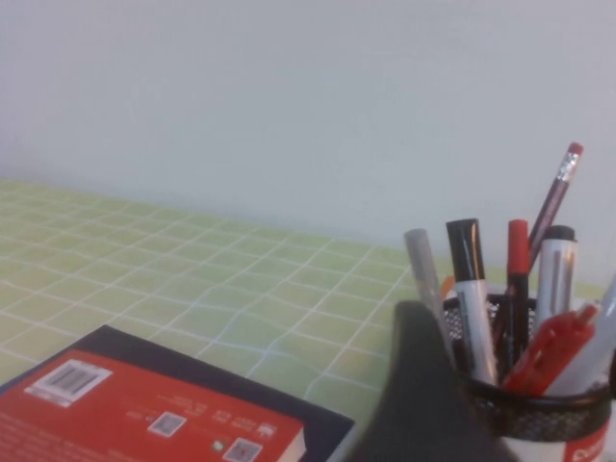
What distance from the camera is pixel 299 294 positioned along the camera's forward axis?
0.54 m

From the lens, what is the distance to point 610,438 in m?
0.33

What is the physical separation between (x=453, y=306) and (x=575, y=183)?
0.979 feet

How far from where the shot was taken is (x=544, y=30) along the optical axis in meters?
0.50

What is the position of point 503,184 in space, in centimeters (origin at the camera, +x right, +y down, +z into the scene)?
(19.5, -5.1, 56.0)

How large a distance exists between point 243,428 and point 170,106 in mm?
485

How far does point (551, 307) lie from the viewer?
27.8 cm

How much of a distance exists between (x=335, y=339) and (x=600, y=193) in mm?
277

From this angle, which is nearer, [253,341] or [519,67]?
[253,341]

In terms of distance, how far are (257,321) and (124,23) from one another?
423 millimetres

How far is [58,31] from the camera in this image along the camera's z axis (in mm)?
749

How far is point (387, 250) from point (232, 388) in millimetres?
306

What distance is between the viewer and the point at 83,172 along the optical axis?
2.688 ft

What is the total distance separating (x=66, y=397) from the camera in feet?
1.14

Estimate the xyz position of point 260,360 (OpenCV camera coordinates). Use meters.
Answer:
(-0.030, 0.092, 0.433)

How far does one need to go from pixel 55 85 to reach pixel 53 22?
80mm

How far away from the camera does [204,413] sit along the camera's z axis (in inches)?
13.10

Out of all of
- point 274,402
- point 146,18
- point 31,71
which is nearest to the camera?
point 274,402

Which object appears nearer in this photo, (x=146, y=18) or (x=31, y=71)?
(x=146, y=18)

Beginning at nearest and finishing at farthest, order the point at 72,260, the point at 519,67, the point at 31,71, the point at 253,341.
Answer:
the point at 253,341 < the point at 519,67 < the point at 72,260 < the point at 31,71

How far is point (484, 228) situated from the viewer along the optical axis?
0.58m

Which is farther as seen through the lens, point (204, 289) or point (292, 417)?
point (204, 289)

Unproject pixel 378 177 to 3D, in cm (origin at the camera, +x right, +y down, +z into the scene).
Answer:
(8.3, -6.4, 61.6)
